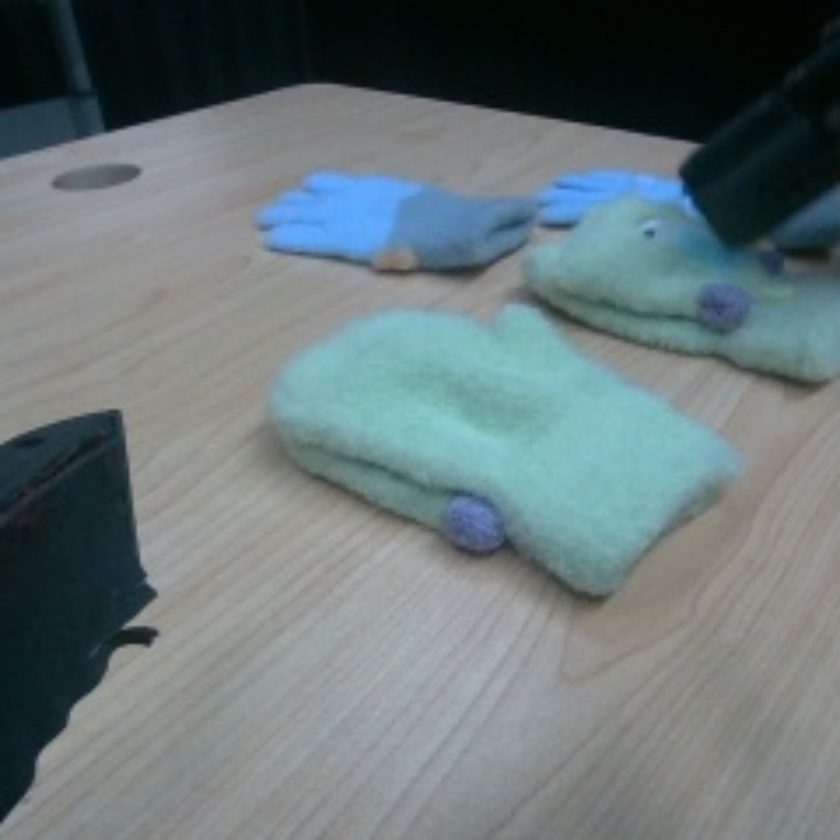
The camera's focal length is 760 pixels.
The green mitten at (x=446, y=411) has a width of 10 cm.
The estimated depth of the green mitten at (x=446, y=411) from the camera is 20 cm.
